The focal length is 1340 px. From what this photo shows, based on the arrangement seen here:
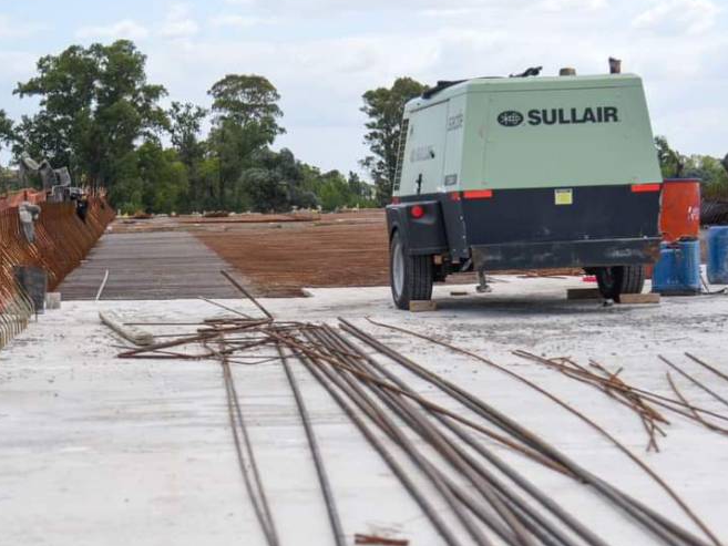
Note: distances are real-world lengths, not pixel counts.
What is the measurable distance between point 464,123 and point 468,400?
6.02 metres

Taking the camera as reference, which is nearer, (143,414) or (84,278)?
(143,414)

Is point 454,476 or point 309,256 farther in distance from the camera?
point 309,256

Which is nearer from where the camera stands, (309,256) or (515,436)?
(515,436)

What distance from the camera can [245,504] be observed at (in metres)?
6.21

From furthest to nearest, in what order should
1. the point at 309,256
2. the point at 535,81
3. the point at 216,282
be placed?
the point at 309,256 → the point at 216,282 → the point at 535,81

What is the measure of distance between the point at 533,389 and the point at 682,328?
411 cm

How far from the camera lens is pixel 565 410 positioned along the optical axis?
868 cm

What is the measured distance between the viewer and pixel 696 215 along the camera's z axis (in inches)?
686

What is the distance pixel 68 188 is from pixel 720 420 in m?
23.5

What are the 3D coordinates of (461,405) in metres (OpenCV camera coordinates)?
(0.64, 0.88, 8.87)

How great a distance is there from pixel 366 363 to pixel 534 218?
4.30m

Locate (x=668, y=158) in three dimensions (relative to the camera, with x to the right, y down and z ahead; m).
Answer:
(16.46, -6.16, 73.50)

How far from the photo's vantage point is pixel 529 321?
14255mm

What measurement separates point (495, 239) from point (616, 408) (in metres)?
5.84

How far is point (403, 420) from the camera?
830 centimetres

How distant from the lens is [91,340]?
12.8 m

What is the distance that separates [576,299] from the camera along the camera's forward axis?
16666 mm

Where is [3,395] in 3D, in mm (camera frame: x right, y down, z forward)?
(-2575, 879, 9452)

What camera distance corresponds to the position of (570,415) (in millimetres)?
8497

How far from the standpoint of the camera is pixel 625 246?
14.7 meters

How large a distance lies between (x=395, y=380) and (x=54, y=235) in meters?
16.1

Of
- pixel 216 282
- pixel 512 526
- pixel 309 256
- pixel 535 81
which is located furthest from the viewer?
pixel 309 256
